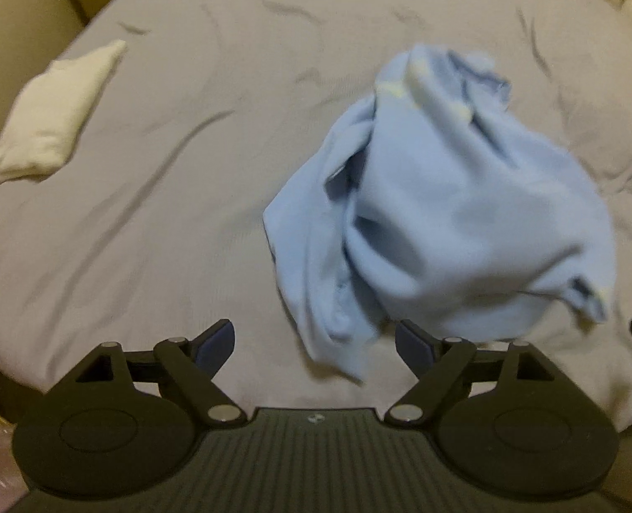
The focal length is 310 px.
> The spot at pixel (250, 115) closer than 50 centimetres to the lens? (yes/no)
Yes
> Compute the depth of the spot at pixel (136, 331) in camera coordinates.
0.276 metres
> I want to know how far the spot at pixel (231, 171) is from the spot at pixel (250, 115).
0.086 metres
